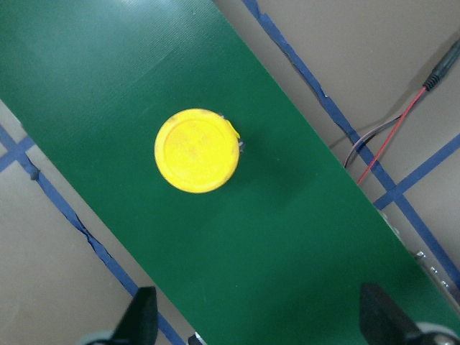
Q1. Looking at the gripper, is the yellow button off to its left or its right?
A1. Left

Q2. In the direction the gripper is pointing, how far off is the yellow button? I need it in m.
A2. 0.021 m

